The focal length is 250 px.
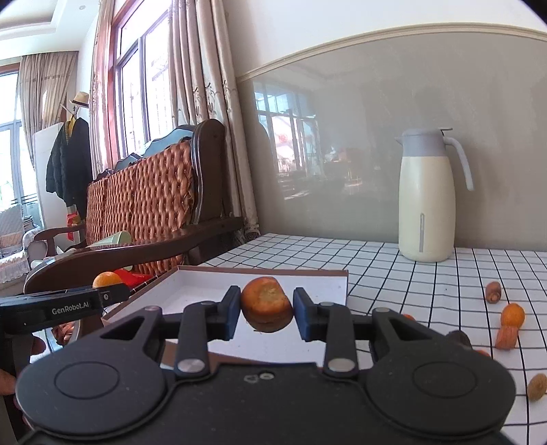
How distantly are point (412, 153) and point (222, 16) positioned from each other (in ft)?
2.71

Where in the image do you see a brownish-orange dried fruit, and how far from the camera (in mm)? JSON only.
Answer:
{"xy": [267, 305], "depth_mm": 122}

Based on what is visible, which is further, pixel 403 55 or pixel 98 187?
pixel 98 187

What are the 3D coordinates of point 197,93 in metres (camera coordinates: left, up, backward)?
(0.253, 0.503, -0.808)

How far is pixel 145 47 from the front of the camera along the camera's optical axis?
1295 millimetres

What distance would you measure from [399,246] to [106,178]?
5.445ft

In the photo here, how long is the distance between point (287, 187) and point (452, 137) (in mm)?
509

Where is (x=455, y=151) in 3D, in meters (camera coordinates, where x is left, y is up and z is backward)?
(-0.423, 0.182, -0.440)

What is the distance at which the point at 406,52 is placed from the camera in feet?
1.49

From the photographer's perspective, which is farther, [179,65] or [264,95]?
[179,65]

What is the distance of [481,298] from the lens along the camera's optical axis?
0.953 ft

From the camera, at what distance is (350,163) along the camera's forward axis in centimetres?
64.7

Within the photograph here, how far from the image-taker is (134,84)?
1.59m

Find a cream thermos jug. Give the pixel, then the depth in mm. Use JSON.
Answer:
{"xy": [427, 199], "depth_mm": 424}

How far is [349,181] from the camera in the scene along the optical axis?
0.66 metres

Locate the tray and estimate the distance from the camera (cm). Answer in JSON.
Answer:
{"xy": [205, 277], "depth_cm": 47.5}

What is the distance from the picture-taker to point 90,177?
184.0 cm

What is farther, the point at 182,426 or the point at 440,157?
the point at 440,157

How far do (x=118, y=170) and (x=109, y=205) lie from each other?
0.696 feet

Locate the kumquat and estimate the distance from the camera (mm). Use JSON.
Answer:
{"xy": [107, 279], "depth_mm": 223}

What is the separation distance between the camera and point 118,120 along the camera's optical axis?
1730 millimetres

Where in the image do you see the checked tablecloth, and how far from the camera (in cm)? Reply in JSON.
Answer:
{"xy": [393, 274], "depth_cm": 43.9}
